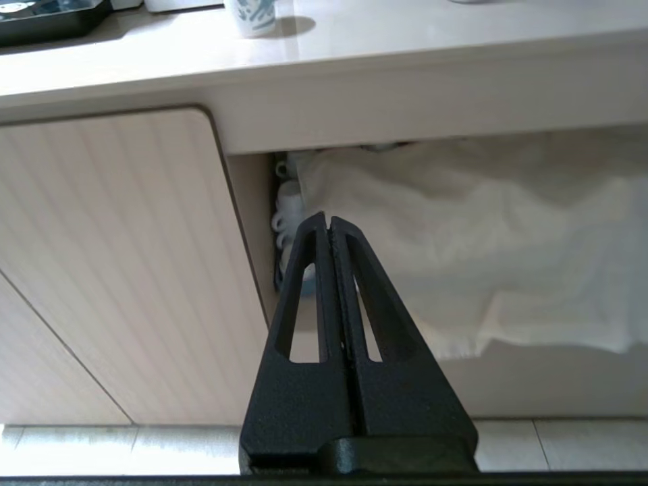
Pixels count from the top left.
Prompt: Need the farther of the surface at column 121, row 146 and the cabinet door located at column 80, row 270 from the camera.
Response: cabinet door located at column 80, row 270

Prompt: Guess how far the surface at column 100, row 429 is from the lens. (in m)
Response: 1.109

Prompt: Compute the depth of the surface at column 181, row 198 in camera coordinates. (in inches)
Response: 22.3

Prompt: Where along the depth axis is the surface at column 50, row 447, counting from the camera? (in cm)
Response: 109.0

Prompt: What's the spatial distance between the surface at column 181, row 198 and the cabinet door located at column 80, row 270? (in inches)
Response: 9.6

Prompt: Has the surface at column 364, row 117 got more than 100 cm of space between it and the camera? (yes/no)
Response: no

